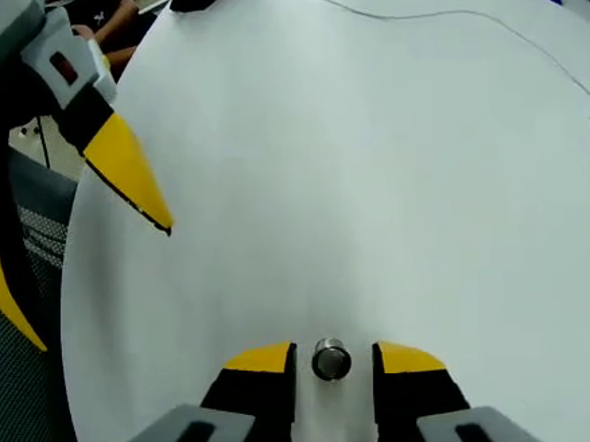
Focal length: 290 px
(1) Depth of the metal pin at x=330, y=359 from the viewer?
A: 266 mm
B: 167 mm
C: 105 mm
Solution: C: 105 mm
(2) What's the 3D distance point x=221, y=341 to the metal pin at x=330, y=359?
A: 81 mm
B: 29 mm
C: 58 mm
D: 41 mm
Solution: A: 81 mm
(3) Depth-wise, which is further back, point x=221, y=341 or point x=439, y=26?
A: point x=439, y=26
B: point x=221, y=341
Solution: A: point x=439, y=26
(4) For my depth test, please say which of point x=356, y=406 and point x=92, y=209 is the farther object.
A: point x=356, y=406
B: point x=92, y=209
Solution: B: point x=92, y=209
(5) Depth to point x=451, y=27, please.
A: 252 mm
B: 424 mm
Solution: A: 252 mm
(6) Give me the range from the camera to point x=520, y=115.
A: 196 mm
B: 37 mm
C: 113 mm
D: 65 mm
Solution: A: 196 mm
